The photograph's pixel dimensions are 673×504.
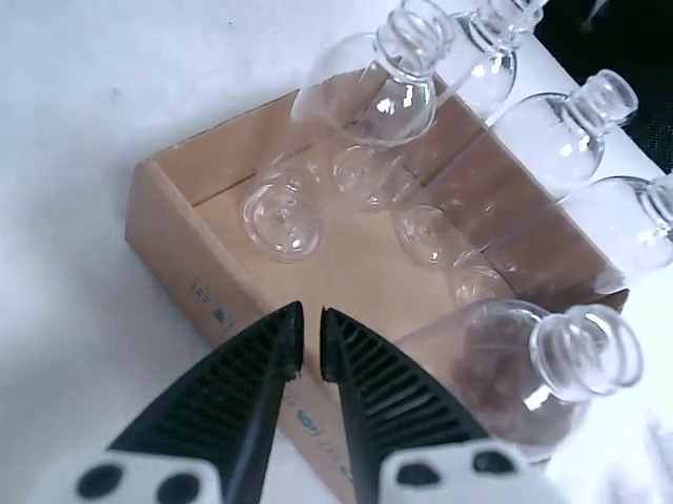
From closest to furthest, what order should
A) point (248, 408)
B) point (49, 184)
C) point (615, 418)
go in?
point (248, 408) < point (49, 184) < point (615, 418)

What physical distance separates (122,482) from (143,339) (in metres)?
0.114

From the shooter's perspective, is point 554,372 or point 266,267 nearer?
point 554,372

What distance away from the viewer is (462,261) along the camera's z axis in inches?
9.95

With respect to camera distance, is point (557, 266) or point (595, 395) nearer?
point (595, 395)

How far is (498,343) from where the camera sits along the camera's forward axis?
121 millimetres

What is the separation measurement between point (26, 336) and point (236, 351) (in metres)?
0.096

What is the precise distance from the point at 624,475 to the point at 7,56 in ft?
1.156

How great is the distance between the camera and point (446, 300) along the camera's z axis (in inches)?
9.60

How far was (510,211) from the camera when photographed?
22.3cm

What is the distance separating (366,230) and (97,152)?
0.125 metres

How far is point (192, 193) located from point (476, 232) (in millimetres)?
143

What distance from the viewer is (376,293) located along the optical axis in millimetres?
228

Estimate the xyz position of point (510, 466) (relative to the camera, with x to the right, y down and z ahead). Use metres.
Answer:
(0.026, 0.034, 0.076)

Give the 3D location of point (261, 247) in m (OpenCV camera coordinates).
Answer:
(-0.038, -0.002, 0.213)

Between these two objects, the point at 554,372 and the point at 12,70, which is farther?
the point at 12,70

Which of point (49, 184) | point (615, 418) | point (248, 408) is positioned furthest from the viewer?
point (615, 418)

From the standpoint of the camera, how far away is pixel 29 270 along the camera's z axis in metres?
0.169

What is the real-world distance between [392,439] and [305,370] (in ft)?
0.206

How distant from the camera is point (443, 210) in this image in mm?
257

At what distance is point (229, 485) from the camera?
73mm

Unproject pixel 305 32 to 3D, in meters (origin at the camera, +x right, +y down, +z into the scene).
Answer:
(-0.025, -0.135, 0.290)

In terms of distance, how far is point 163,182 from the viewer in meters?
0.150
